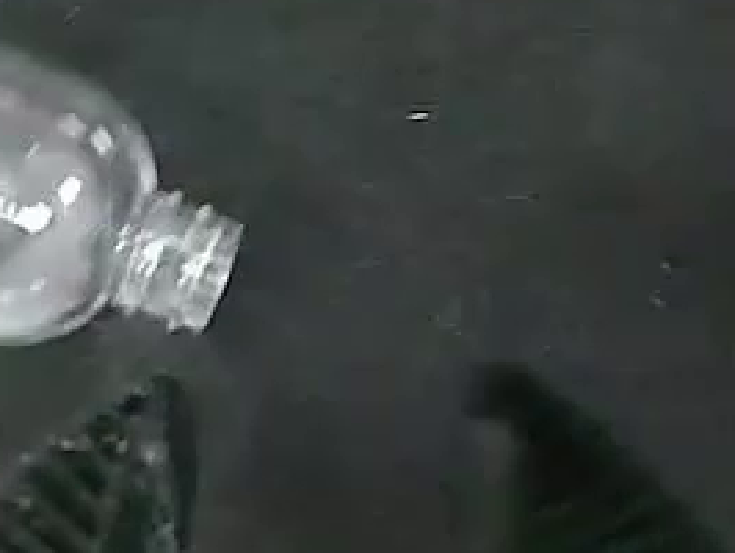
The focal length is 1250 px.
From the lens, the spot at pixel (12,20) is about 19.2 centimetres away.
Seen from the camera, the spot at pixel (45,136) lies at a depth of 20.0 centimetres.
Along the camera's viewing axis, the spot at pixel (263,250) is 21.0 centimetres out.
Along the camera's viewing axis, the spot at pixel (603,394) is 22.2 centimetres out.
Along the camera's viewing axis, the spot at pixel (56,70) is 19.6 centimetres out.
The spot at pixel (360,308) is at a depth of 21.5 centimetres.
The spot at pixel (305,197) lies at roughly 20.6 centimetres from the camera.
